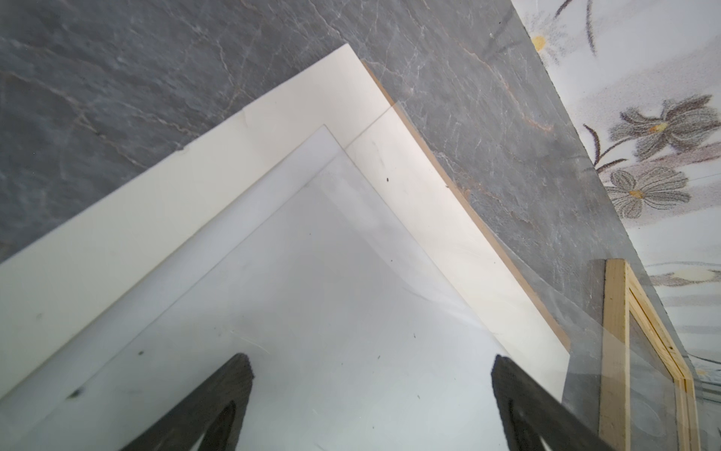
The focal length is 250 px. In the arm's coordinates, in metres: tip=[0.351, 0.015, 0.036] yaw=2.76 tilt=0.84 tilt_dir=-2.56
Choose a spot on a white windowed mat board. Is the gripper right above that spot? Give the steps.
White windowed mat board: at (98, 254)
Going straight down, the gripper lands at: (331, 349)
Gap right in the image ≈ -0.084 m
Gap up in the image ≈ 0.038 m
Image right, in the arm's axes = (cos(yaw), sin(yaw)) = (cos(2.76), sin(2.76)) = (-0.928, 0.372)
Image up, in the arm's axes = (-sin(yaw), cos(yaw)) = (-0.372, -0.928)
Move = gap right · image right + gap up · image up = -0.084 · (-0.928, 0.372) + 0.038 · (-0.372, -0.928) = (0.064, -0.067) m
New position = tip + move = (0.351, 0.015) + (0.064, -0.067) = (0.415, -0.052) m
Distance to move = √(0.064² + (-0.067)²) = 0.093 m
Lined up (within 0.02 m)? 0.093 ≥ 0.02, so no
